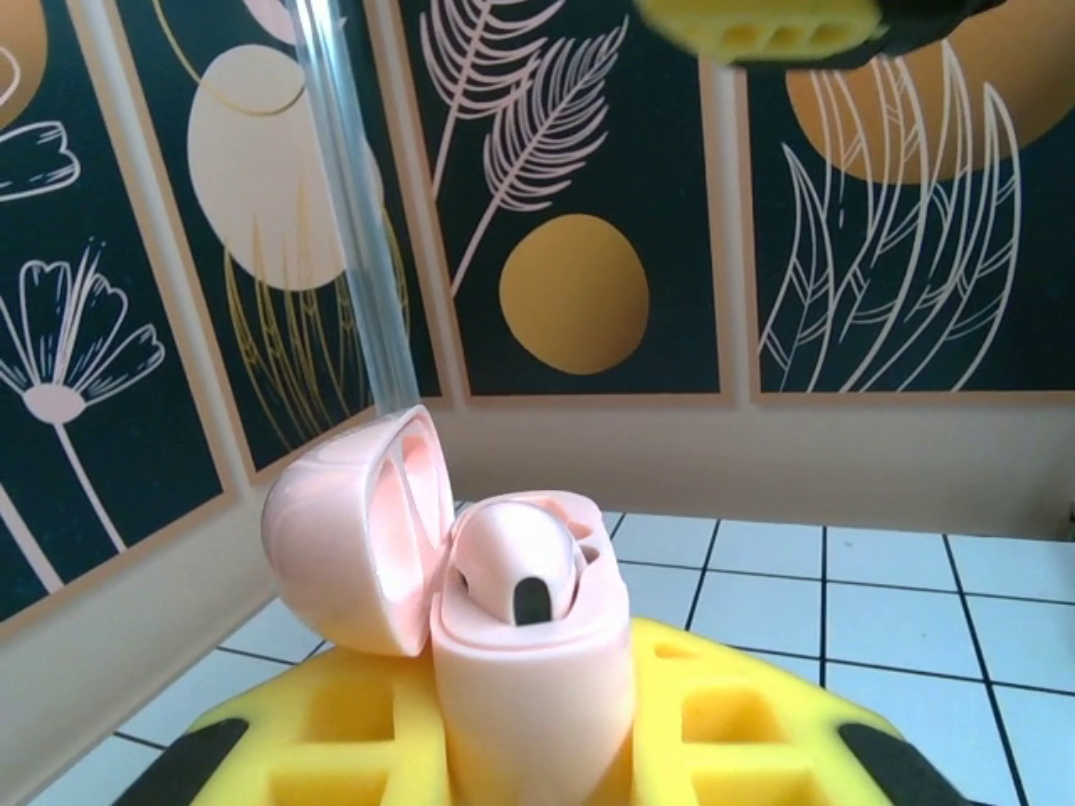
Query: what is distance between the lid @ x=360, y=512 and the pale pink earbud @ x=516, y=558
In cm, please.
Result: 1.6 cm
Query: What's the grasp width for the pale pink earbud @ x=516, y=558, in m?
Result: 0.013 m
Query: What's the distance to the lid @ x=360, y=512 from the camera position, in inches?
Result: 2.6 in
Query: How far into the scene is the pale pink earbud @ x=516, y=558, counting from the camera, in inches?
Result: 2.6 in
